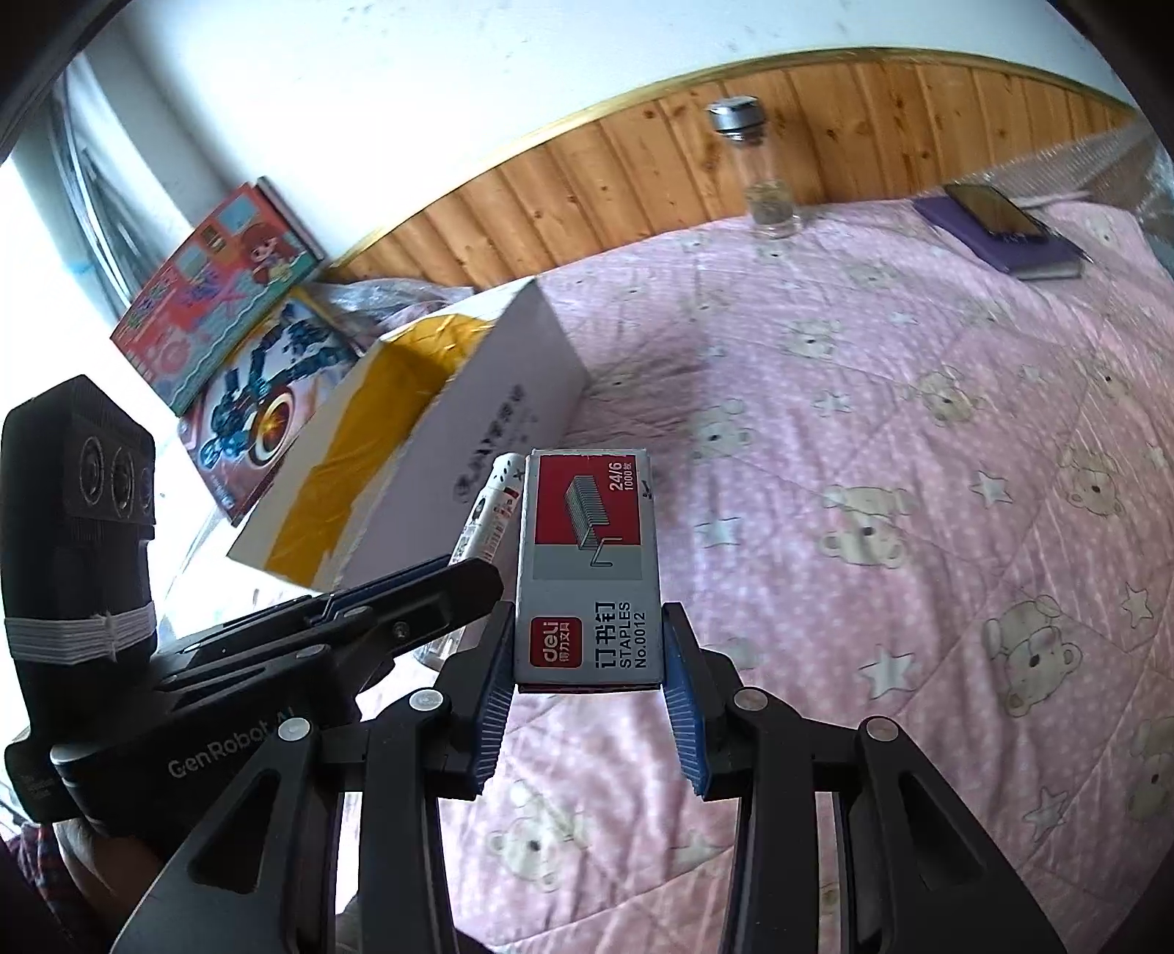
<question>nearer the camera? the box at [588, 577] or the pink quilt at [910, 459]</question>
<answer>box</answer>
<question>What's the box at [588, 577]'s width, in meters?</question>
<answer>0.036</answer>
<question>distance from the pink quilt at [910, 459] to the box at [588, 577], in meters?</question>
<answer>0.230</answer>
